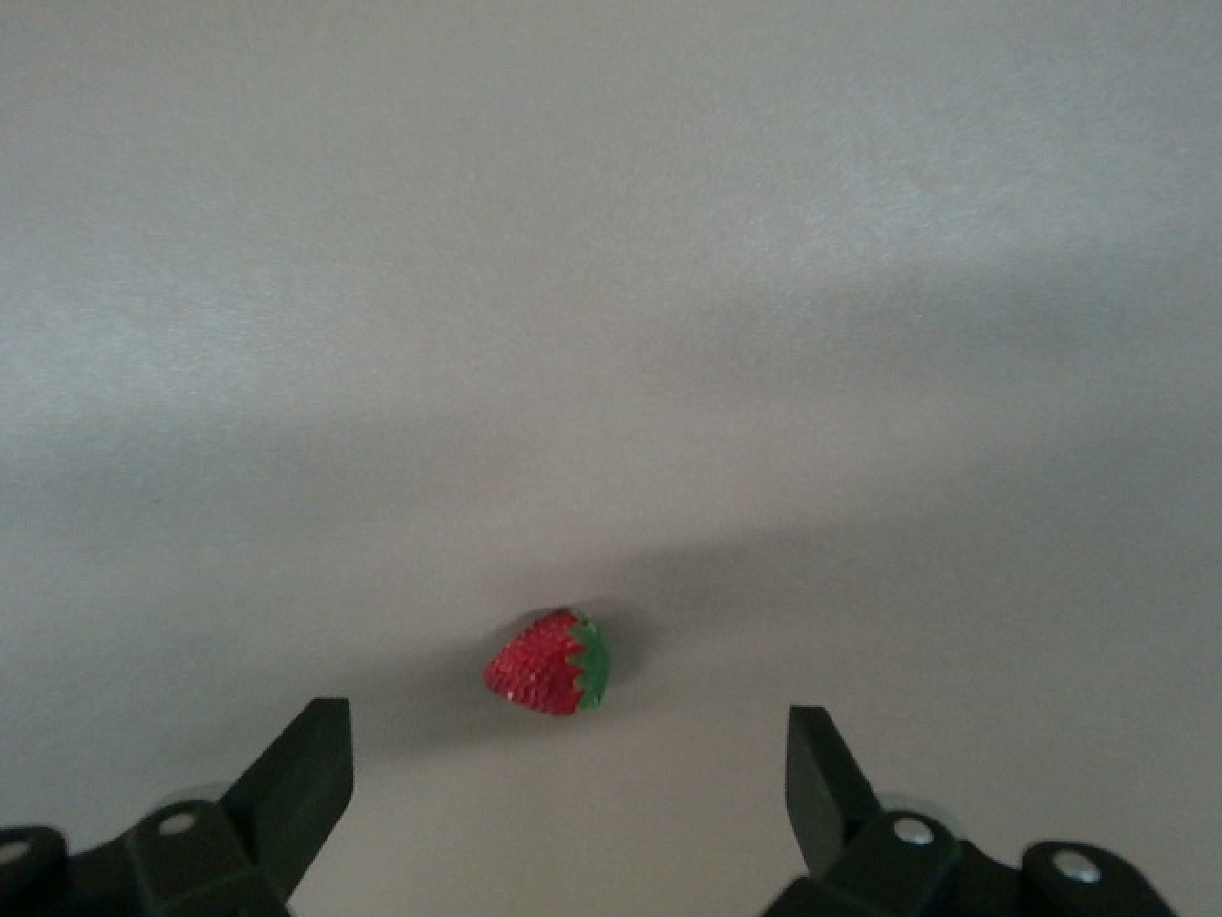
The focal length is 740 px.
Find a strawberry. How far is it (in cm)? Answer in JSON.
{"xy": [548, 663], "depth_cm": 21.1}
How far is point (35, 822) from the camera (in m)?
0.237
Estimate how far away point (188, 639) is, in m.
0.228
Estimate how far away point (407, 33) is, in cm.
20.0
